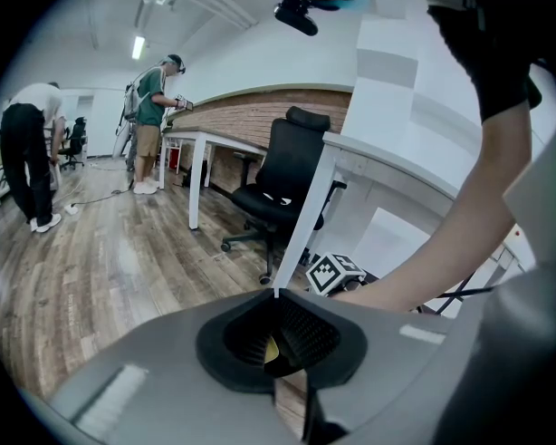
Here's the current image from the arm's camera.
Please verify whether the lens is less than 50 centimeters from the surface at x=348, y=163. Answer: Yes
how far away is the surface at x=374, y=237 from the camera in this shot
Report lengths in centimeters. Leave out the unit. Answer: 86.8
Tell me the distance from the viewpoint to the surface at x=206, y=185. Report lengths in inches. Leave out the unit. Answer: 80.4
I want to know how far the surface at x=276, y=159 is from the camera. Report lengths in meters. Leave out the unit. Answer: 0.965
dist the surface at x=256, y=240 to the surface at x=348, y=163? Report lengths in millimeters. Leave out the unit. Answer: 931
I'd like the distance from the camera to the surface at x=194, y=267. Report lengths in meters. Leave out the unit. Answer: 0.690
